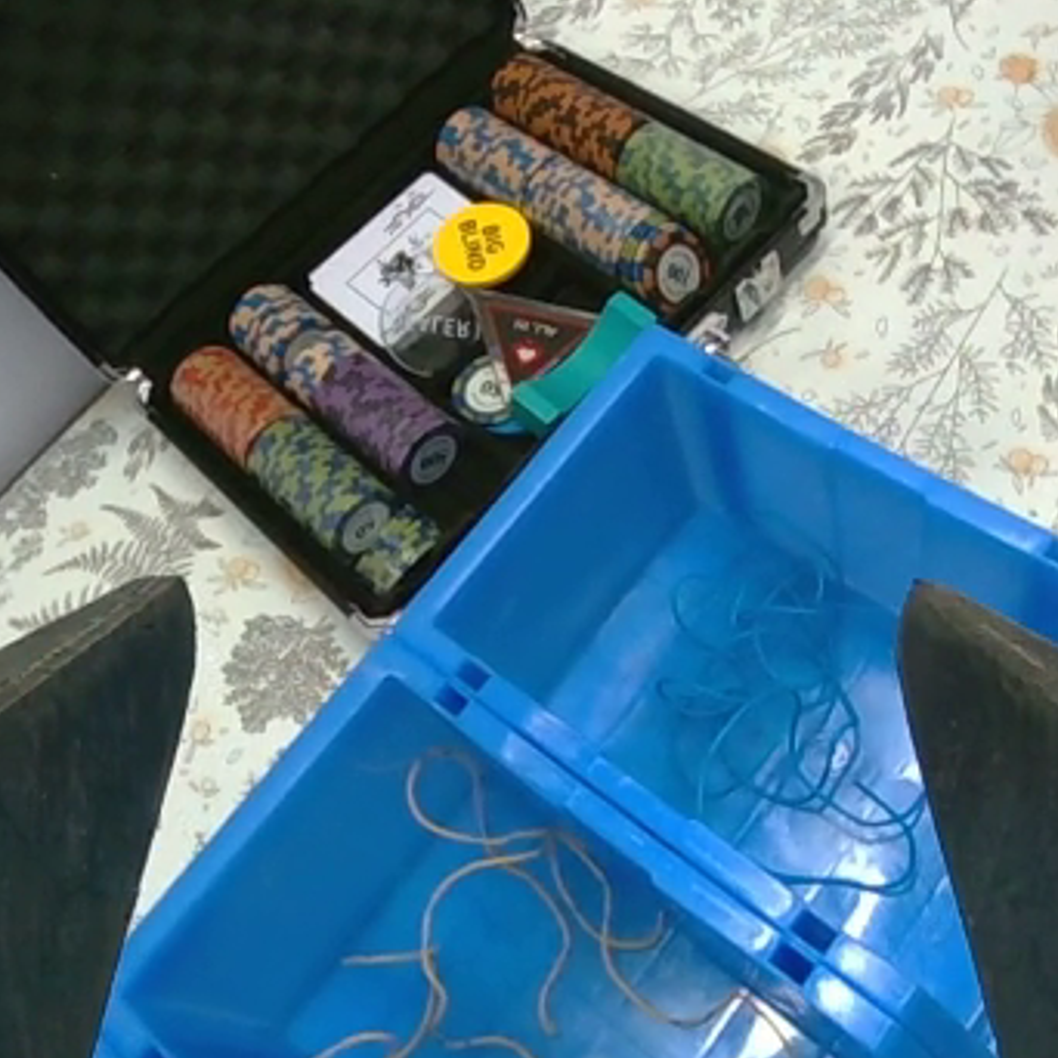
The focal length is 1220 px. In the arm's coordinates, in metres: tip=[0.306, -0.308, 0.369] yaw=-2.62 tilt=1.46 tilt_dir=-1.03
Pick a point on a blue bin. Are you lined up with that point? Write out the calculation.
Blue bin: at (242, 982)
Going straight down, the gripper lands at: (763, 1030)
Error right in the picture ≈ -0.181 m
Error up in the picture ≈ 0.015 m
Picture right, in the arm's axes = (cos(yaw), sin(yaw)) = (cos(-2.62), sin(-2.62)) = (-0.867, -0.498)
Picture up, in the arm's axes = (-sin(yaw), cos(yaw)) = (0.498, -0.867)
Move = error right · picture right + error up · picture up = -0.181 · (-0.867, -0.498) + 0.015 · (0.498, -0.867) = (0.164, 0.077) m
Goal = tip + move = (0.306, -0.308) + (0.164, 0.077) = (0.470, -0.231) m
Length of the move = √(0.164² + 0.077²) = 0.181 m
Lined up (within 0.02 m)? 0.181 ≥ 0.02, so no
